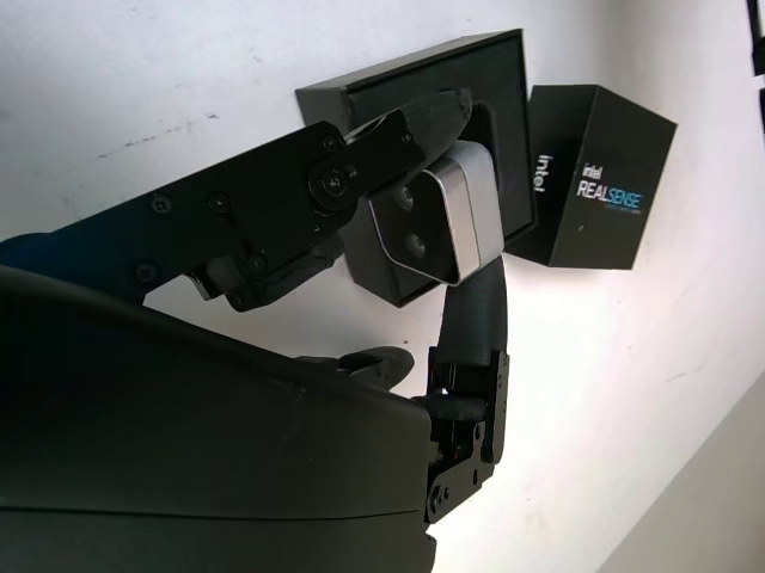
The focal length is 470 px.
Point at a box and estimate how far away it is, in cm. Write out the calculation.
Pixel: (599, 146)
Endpoints: (578, 266), (607, 90)
Size in the image = sqrt((607 - 578)^2 + (266 - 90)^2) = 178 px
Real size: about 9.3 cm
Distance from the camera = focal length * real size / size in the image = 470 * 9.3 / 178 = 24.6 cm
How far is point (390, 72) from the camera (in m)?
0.161
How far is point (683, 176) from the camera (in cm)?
38.6
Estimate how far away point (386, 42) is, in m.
0.198
